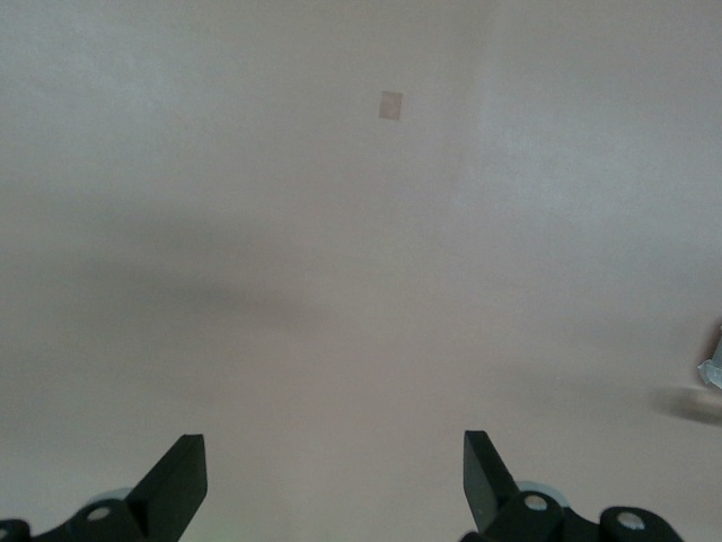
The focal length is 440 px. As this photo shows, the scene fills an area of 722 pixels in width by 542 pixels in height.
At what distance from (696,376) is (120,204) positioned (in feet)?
2.479

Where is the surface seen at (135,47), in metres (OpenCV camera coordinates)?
(-0.252, -0.251, 0.478)

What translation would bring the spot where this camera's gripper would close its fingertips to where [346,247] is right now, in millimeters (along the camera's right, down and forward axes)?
(-11, -96, 362)

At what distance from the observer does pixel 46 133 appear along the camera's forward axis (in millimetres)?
496

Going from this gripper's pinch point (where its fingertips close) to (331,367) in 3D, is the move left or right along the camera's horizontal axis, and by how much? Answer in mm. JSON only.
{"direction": "left", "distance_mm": 32}

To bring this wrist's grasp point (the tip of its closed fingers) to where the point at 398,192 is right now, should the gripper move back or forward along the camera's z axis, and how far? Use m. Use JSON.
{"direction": "forward", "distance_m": 0.349}

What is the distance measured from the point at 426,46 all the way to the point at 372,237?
22.0 centimetres

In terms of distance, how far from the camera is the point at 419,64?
0.484 metres

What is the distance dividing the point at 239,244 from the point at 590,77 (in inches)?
17.59

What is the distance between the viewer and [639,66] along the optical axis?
487 millimetres

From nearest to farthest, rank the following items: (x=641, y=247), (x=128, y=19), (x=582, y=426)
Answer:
(x=128, y=19) → (x=641, y=247) → (x=582, y=426)

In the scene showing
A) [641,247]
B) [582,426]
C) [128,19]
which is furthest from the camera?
[582,426]

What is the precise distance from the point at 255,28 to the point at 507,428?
574 millimetres

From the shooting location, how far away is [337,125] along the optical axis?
49.7 centimetres

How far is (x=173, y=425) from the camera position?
57.3 centimetres

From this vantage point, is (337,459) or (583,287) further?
(337,459)

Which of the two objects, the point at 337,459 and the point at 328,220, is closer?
the point at 328,220

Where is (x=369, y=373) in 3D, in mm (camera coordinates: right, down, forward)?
(6, 124, 560)

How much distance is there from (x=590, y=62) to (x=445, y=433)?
0.480 m

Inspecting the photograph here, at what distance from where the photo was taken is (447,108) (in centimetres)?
49.4

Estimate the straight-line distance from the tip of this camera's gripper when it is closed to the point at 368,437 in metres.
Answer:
0.442

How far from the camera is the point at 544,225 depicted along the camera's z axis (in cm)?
52.3

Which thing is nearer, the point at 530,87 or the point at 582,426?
the point at 530,87

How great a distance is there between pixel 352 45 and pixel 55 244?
16.56 inches

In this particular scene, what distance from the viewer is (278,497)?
59.7 cm

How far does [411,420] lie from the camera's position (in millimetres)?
574

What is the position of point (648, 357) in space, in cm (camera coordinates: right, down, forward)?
(36.6, 10.5, 56.0)
